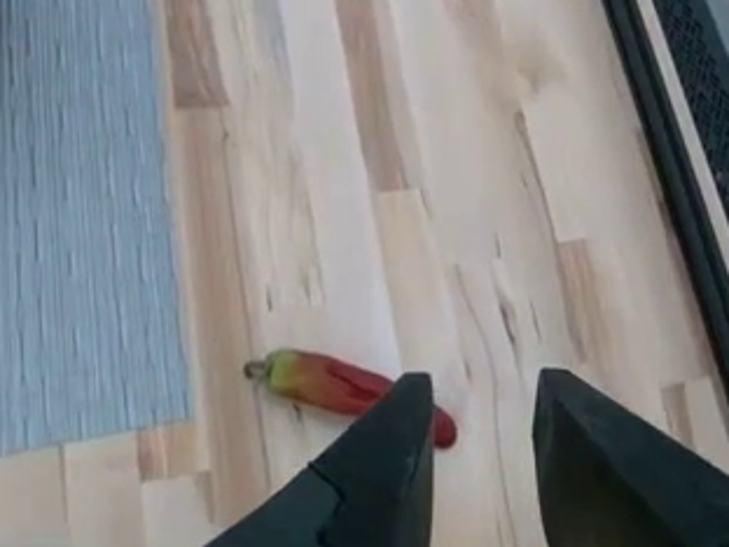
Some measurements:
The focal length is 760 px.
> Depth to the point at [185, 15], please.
around 59.3 centimeters
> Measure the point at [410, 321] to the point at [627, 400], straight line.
around 16.2 centimeters
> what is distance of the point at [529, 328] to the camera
around 53.0 centimeters
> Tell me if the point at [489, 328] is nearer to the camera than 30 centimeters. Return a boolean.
false
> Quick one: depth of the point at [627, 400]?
around 51.7 centimeters
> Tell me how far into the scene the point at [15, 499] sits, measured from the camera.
around 46.9 centimeters
